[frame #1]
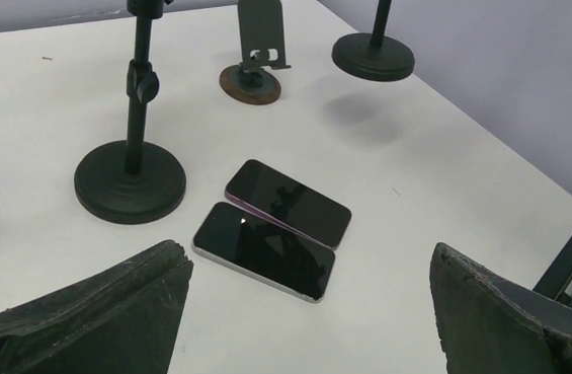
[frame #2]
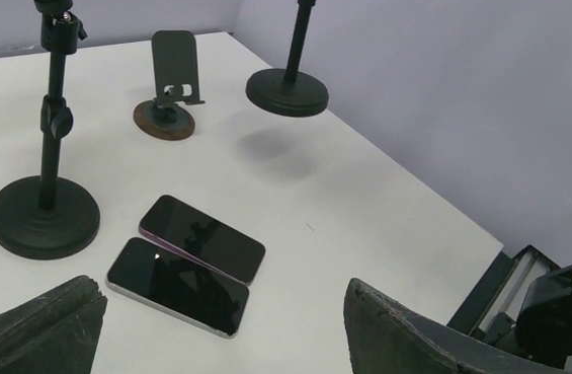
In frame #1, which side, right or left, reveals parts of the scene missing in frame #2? Left
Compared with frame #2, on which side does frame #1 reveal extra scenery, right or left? Left
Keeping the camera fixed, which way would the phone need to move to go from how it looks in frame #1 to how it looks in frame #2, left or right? Left
